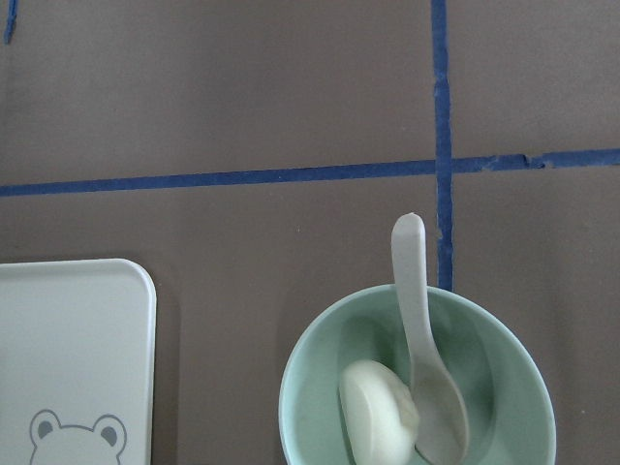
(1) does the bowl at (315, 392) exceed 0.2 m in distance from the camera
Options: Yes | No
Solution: Yes
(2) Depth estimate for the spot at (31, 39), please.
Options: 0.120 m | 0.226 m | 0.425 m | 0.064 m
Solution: 0.425 m
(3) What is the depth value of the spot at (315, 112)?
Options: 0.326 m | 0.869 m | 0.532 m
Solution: 0.326 m
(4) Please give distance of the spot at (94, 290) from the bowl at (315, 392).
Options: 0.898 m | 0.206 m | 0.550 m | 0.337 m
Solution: 0.206 m
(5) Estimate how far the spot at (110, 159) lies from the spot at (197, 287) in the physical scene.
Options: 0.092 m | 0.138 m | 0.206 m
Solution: 0.138 m
